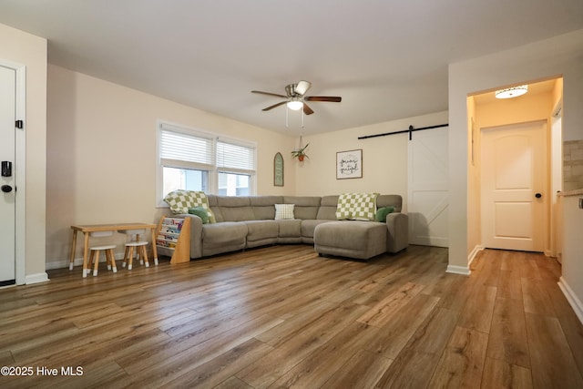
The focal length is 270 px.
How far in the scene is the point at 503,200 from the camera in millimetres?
4301

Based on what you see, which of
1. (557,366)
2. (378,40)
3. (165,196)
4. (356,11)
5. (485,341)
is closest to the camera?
(557,366)

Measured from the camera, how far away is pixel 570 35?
96.2 inches

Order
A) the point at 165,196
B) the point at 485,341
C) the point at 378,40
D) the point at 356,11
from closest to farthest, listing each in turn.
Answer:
the point at 485,341 < the point at 356,11 < the point at 378,40 < the point at 165,196

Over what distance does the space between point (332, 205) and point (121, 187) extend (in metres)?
3.67

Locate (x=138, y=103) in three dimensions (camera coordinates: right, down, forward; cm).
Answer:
(-220, -131, 385)

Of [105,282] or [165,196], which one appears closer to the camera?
[105,282]

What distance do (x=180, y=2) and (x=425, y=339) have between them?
289cm

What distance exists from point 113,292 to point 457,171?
11.8 feet

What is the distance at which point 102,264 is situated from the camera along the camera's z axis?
3.30 metres

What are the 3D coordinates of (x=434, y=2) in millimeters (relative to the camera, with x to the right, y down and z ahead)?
(1096, -1477, 2053)

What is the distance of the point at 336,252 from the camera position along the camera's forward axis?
12.0 feet

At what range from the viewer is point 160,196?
4.07 m

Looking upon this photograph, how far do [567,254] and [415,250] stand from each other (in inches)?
86.4

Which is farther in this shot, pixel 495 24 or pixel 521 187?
pixel 521 187

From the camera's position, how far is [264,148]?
19.3 ft

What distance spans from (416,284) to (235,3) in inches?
114

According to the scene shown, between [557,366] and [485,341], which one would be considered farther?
[485,341]

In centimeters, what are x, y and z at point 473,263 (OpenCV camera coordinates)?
(231, 88, 340)

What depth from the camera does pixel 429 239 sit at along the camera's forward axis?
4793mm

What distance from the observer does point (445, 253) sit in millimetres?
4070

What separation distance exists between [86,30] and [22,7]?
0.41m

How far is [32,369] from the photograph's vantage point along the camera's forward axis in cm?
123
